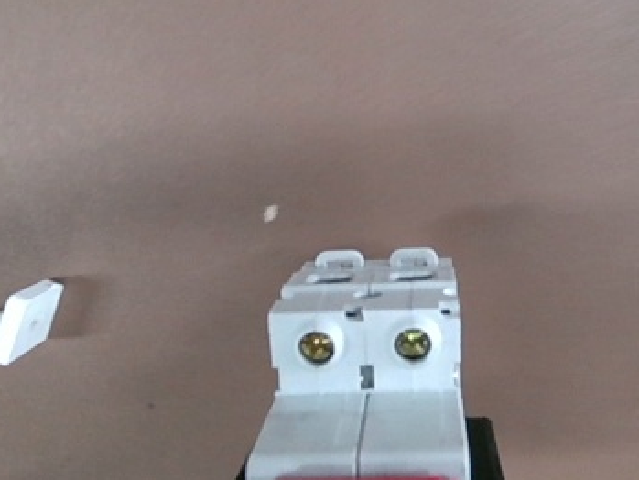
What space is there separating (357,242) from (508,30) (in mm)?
75

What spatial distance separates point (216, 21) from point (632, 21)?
11.7cm

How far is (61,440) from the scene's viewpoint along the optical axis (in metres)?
0.246

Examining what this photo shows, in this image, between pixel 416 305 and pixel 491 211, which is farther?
pixel 491 211

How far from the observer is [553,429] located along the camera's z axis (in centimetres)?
21.3

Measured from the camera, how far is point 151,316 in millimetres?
230

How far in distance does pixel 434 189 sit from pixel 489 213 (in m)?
0.017

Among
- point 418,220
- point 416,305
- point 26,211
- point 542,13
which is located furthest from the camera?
point 26,211

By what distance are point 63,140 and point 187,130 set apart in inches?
1.51

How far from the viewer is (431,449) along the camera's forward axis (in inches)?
4.76

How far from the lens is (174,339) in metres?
0.230

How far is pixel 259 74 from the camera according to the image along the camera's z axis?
206 millimetres

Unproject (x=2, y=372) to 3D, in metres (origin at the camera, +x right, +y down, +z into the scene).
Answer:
(-0.100, 0.042, 0.245)

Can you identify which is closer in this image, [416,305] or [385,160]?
[416,305]

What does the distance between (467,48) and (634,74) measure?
0.154 feet

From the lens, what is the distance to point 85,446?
0.804ft

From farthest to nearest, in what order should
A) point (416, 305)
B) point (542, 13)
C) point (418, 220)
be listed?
1. point (418, 220)
2. point (542, 13)
3. point (416, 305)

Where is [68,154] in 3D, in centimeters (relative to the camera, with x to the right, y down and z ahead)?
(-7.4, -2.6, 22.3)

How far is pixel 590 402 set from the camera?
209 millimetres

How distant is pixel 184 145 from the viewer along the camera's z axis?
0.705 feet

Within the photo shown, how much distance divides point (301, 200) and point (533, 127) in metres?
0.071

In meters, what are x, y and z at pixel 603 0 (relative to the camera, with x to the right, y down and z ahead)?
(0.077, -0.065, 0.181)
